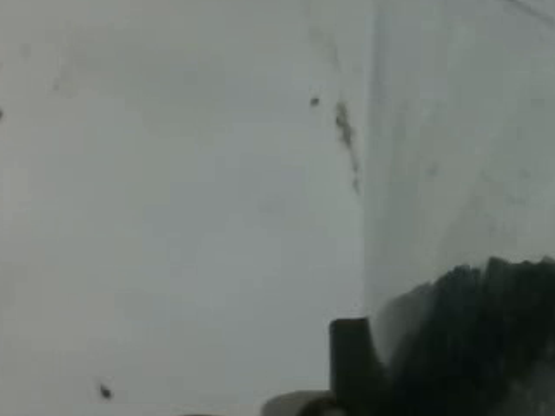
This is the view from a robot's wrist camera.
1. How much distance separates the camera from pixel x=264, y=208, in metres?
0.321
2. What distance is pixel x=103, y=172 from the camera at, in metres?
0.324
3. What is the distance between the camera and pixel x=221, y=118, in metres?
0.344
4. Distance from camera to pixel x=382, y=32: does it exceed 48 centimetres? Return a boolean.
false
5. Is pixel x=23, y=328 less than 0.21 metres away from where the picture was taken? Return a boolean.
false
